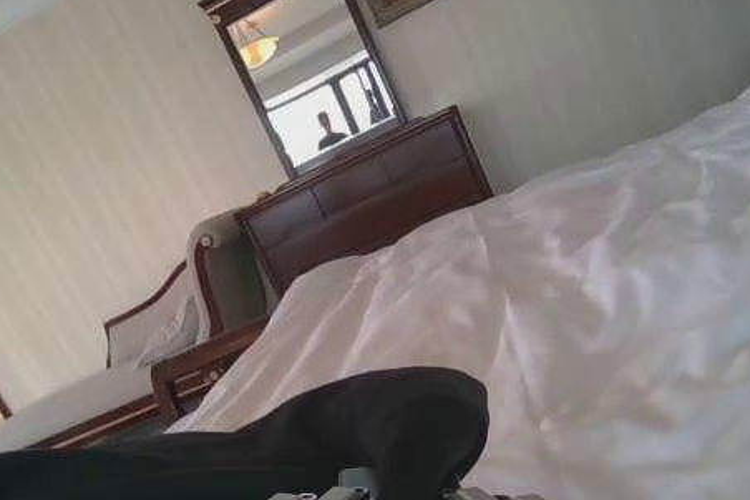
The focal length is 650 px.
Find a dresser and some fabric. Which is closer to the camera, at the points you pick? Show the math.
Dresser: pixel (417, 173), depth ≈ 298.9 cm
Fabric: pixel (672, 311), depth ≈ 54.9 cm
Comparison: 54.9 < 298.9
Answer: fabric
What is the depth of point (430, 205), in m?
3.022
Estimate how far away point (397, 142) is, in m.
2.956
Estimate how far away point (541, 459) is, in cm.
42.0
